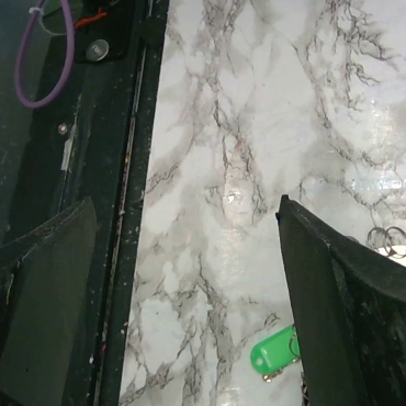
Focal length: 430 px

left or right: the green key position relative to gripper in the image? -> right
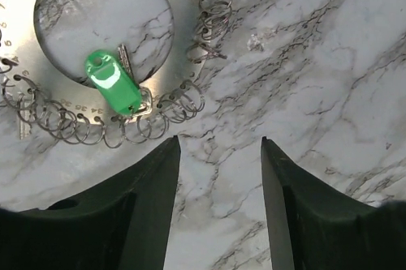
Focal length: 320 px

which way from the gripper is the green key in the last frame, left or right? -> left
